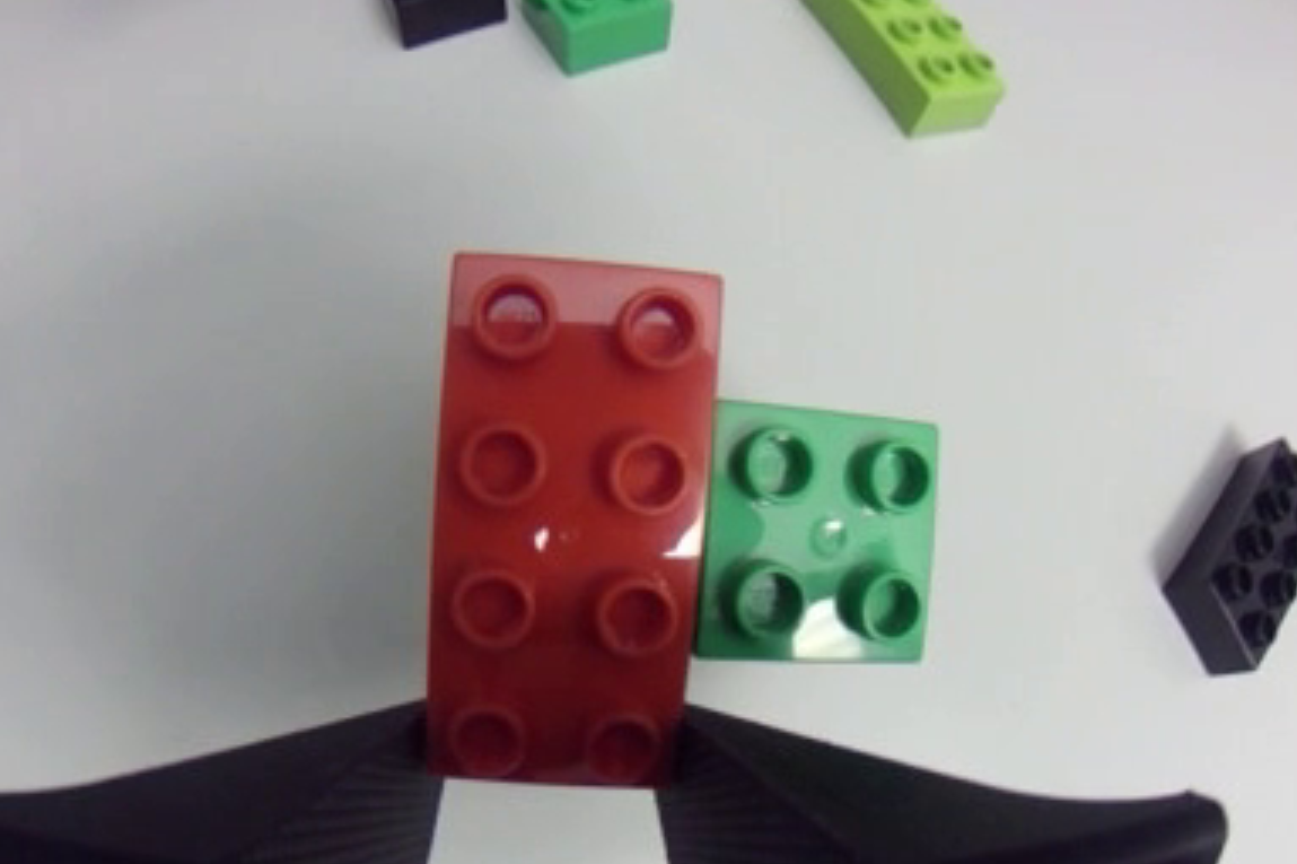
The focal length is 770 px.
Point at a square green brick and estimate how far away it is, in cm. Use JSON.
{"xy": [817, 540], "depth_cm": 9.0}
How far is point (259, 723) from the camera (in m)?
0.15
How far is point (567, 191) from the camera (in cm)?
17.8
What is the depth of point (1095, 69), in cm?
19.5
